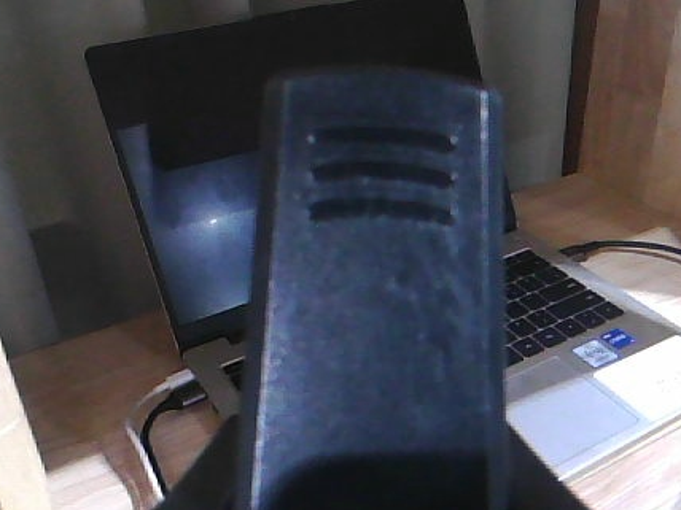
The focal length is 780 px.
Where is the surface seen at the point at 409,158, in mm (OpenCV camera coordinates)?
(8, -11, 92)

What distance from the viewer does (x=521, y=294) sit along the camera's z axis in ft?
1.969

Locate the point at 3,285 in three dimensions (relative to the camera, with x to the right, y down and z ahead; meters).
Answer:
(-0.268, 0.024, 0.634)

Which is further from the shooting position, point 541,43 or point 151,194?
point 541,43

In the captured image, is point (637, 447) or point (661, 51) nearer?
point (637, 447)

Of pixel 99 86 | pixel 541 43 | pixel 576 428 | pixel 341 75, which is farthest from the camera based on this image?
pixel 541 43

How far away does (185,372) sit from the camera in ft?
1.773

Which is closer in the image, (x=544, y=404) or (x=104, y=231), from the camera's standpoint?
(x=544, y=404)

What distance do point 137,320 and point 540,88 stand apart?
1.611 feet

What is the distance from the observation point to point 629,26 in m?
0.706

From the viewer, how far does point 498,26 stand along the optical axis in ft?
2.542

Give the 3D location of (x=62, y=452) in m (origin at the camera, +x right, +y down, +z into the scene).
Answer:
(-0.175, 0.125, 0.500)

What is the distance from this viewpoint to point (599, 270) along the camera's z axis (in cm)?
64.5

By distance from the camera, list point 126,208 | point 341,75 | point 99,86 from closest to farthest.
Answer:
1. point 341,75
2. point 99,86
3. point 126,208

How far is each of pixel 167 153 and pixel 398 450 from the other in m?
0.495

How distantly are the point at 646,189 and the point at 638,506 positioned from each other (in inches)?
12.87

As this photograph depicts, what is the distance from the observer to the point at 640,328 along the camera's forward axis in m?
0.556

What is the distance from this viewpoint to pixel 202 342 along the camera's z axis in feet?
1.858

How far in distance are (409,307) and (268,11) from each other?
0.596 metres

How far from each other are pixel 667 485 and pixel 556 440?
5.04 inches

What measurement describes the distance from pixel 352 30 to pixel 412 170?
552mm

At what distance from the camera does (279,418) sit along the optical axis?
0.084 metres

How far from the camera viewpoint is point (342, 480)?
8.2cm
